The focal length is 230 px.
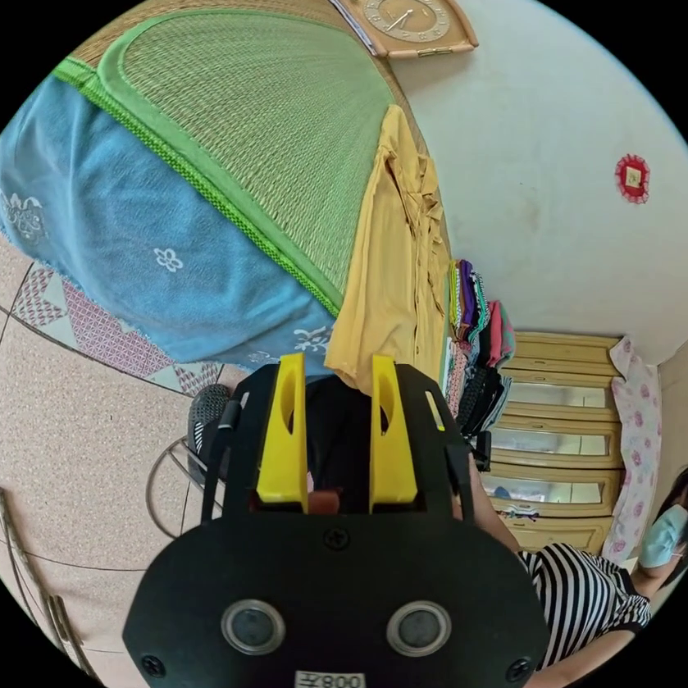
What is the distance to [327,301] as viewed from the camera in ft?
0.620

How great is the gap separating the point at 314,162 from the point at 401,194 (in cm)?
27.2

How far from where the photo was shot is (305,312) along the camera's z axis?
193 millimetres

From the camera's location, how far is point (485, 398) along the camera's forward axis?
1.168 m

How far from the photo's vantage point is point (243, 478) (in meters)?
0.059

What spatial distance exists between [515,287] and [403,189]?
1382 millimetres

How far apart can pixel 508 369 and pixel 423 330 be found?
1634mm

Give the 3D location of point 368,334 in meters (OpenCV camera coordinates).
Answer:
(0.025, -0.009, 0.235)

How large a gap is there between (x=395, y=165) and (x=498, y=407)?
4.313 feet

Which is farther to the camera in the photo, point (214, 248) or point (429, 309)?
point (429, 309)

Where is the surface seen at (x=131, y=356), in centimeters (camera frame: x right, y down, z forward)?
(-52.5, 1.8, 42.1)

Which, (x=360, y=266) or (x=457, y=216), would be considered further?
(x=457, y=216)

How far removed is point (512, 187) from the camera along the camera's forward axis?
0.736m

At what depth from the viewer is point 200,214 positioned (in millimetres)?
107

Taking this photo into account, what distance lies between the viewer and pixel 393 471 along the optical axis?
0.212 ft

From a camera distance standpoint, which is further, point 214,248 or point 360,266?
point 360,266

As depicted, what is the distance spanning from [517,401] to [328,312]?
1.980m

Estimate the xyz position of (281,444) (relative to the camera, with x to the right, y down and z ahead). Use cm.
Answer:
(-2.1, 3.4, 7.2)

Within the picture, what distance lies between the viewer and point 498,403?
113.8cm

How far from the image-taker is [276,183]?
13.8cm

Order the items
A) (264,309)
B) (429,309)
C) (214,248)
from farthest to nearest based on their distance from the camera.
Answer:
1. (429,309)
2. (264,309)
3. (214,248)

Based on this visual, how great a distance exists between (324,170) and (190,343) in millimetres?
232

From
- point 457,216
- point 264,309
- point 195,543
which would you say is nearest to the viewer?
point 195,543
